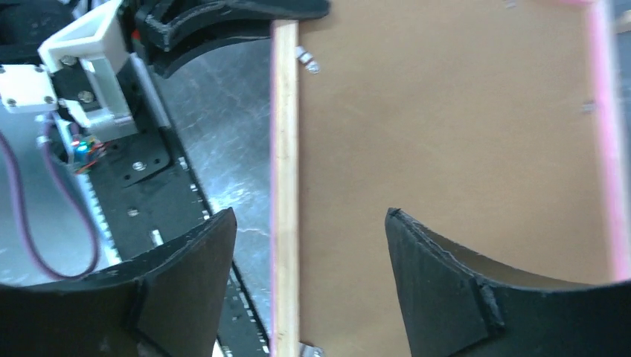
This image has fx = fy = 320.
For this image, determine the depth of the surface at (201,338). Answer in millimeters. 102 mm
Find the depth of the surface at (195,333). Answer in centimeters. 9.7 cm
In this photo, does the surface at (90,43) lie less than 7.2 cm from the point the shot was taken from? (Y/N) N
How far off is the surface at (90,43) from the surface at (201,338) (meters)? 0.154 m
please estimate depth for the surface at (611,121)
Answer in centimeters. 32.4 cm
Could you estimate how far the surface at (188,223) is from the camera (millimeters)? 362 mm
